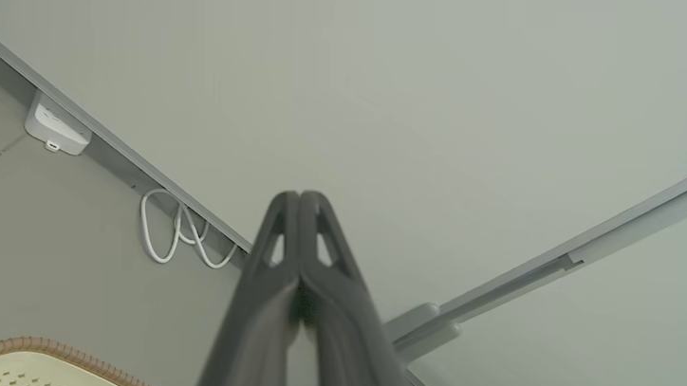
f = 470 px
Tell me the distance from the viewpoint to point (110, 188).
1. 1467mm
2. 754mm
2
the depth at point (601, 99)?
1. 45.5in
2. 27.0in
2
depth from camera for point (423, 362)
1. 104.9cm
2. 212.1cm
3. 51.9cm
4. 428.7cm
1
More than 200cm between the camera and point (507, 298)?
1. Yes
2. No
2
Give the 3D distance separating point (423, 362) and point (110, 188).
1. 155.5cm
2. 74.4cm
2
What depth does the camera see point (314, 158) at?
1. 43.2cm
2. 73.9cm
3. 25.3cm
2
